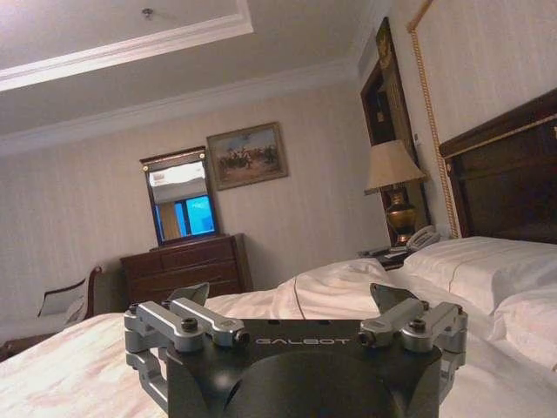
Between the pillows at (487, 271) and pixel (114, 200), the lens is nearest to the pillows at (487, 271).
